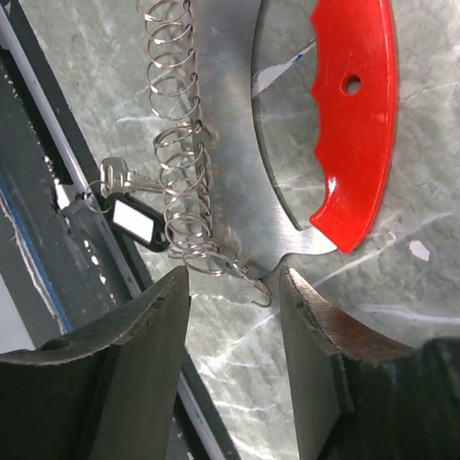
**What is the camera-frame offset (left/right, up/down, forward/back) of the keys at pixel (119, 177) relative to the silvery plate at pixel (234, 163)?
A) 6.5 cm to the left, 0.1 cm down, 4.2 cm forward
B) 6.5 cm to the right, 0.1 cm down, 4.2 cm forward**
A

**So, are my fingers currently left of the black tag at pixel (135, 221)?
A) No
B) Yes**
A

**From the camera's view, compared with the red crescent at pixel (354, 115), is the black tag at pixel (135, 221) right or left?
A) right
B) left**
B

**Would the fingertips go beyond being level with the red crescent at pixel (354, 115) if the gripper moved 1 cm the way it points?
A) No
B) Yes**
A

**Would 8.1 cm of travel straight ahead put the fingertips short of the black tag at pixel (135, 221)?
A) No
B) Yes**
A

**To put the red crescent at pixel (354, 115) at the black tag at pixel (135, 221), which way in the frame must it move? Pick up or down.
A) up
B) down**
B

